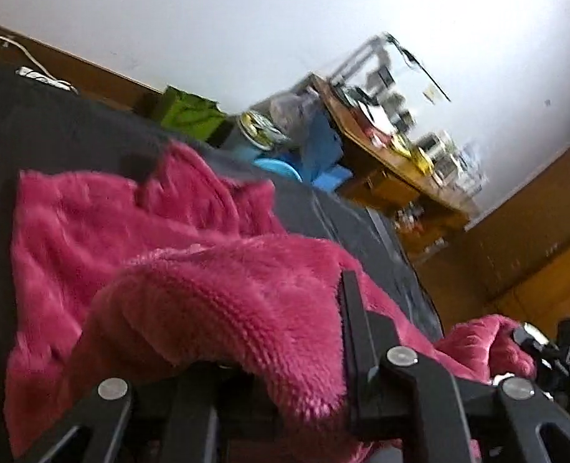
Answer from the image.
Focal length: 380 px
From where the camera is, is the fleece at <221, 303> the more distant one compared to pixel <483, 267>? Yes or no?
No.
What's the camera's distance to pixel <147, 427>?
0.071 metres.
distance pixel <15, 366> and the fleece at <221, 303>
0.249 metres.
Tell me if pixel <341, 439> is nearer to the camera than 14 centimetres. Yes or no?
Yes.
